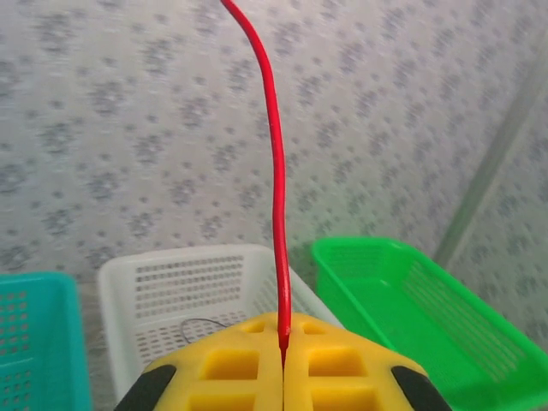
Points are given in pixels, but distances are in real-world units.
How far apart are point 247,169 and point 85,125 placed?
9.66 inches

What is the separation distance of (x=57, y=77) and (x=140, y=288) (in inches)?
11.54

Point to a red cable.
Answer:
(276, 145)

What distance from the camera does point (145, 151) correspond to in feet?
1.622

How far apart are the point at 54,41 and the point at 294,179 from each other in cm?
39.4

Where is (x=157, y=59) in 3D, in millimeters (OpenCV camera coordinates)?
(-161, -196, 446)

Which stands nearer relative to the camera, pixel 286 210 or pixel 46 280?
pixel 46 280

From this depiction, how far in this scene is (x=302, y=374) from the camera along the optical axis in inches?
2.38

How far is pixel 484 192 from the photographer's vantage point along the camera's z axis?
0.772 meters

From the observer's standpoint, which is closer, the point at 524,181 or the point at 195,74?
the point at 195,74

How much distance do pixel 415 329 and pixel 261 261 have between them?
1.060 ft

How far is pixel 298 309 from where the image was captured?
1.578ft

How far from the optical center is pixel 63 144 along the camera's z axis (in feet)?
1.481

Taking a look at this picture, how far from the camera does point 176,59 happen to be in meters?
0.454

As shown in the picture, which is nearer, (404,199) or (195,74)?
(195,74)

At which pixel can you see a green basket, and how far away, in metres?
(428, 300), 0.658 metres

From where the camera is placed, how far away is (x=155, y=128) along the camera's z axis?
485 millimetres

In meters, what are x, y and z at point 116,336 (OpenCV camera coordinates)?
(-0.163, 0.132, 0.336)

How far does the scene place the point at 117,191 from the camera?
1.663 ft
